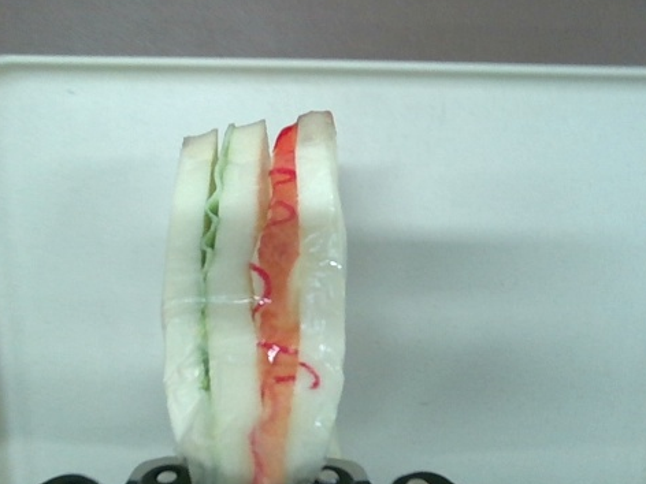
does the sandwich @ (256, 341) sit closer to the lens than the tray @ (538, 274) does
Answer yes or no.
yes
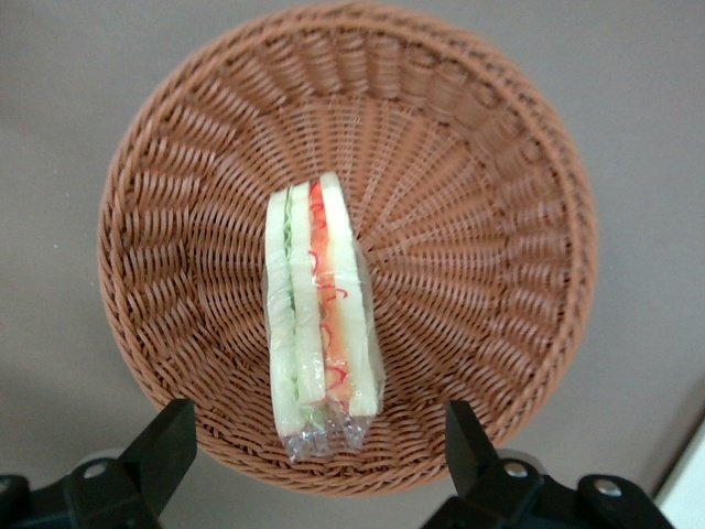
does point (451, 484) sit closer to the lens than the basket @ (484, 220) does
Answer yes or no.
no
